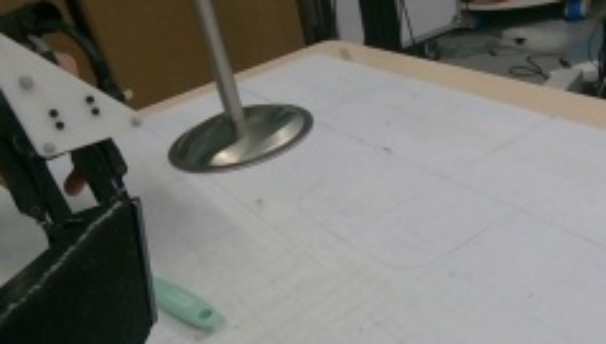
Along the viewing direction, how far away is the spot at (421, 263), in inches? 13.0 in
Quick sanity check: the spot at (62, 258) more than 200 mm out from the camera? no
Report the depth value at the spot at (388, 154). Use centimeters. 47.0 cm
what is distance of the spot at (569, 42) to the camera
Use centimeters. 266.0 cm
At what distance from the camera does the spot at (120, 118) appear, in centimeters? 33.3 cm
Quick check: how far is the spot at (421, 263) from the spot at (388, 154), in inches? 6.2 in
